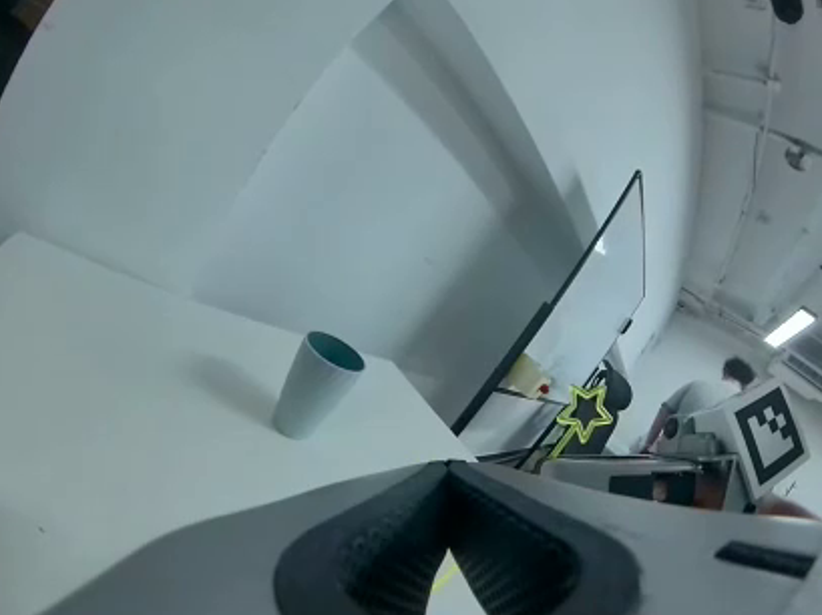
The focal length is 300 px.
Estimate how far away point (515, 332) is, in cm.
152.9
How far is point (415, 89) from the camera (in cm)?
63.7
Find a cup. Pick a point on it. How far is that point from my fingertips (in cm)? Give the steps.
Where the fingertips would meet: pixel (461, 456), depth: about 11.0 cm
Cup: pixel (320, 384), depth: about 31.5 cm
Forward = object depth - fingertip depth = 31.5 - 11.0 = 20.5 cm
Right of the fingertips: about -13.9 cm
Down from the fingertips: about 2.1 cm
Total distance = sqrt(forward^2 + right^2 + down^2) = sqrt(20.5^2 + (-13.9)^2 + 2.1^2) = 24.9 cm
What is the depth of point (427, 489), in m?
0.092
